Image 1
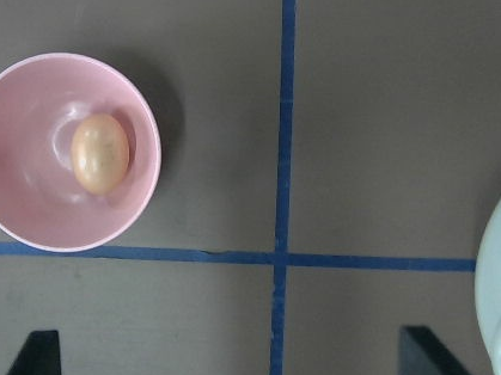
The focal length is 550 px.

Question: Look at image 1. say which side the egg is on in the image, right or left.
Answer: Left.

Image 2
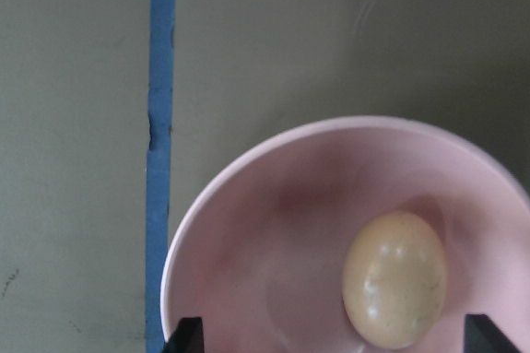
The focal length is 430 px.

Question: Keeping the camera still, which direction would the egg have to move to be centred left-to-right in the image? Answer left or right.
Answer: Left.

